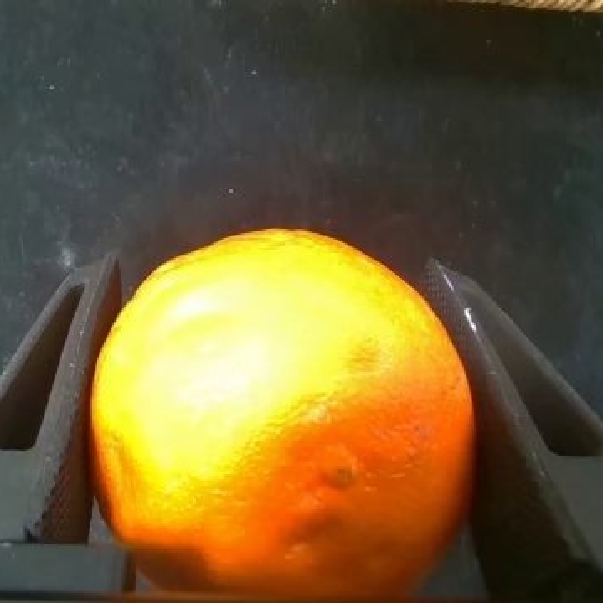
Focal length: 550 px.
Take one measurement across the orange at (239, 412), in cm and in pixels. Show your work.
True span ≈ 6.1 cm
Opposite edges: (92, 412), (471, 412)
Span in the image = 471 − 92 = 379 px
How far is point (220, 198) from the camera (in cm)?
13.6
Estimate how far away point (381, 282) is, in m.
0.089
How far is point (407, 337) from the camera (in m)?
0.083
